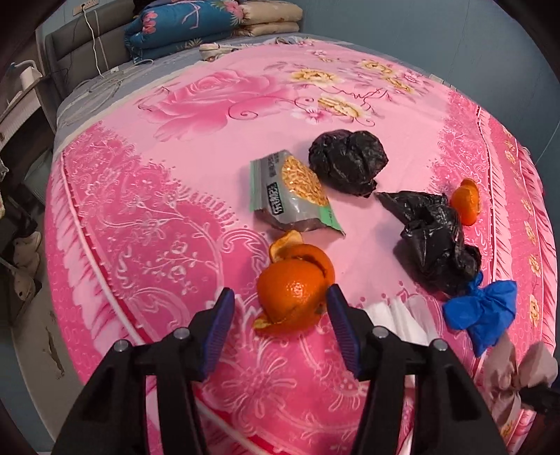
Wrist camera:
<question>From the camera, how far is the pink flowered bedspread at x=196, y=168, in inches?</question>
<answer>Close to 8.3 inches.</answer>
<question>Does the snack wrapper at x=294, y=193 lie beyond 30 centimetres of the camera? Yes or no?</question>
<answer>No.</answer>
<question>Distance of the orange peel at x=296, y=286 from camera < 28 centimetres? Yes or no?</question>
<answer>Yes.</answer>
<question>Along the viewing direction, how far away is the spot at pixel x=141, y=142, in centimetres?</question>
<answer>The depth is 24.3 centimetres.</answer>
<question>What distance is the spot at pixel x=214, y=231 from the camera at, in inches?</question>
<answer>Maybe 6.7 inches.</answer>
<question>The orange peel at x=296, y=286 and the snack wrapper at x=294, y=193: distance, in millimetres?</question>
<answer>Close to 65 millimetres.</answer>
